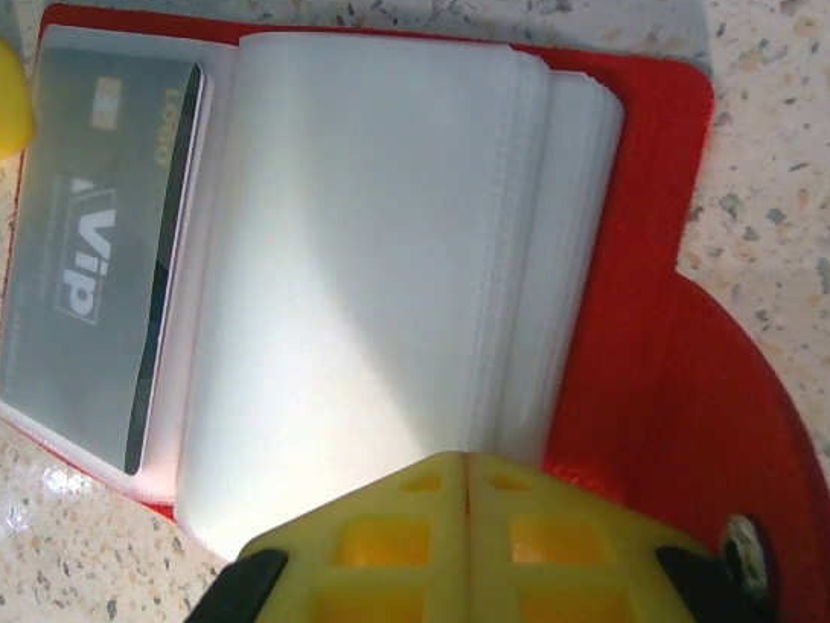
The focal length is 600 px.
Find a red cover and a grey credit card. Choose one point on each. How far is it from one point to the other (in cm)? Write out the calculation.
Red cover: at (676, 424), depth: about 8.4 cm
Grey credit card: at (108, 157), depth: about 12.7 cm
Gap in the image plane: about 11.5 cm
Depth gap = 12.7 - 8.4 = 4.3 cm
Total distance = sqrt(gap in the image plane^2 + depth gap^2) = sqrt(11.5^2 + 4.3^2) = 12.3 cm
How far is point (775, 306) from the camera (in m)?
0.081
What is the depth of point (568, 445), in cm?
9.2
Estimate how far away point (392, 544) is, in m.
0.072
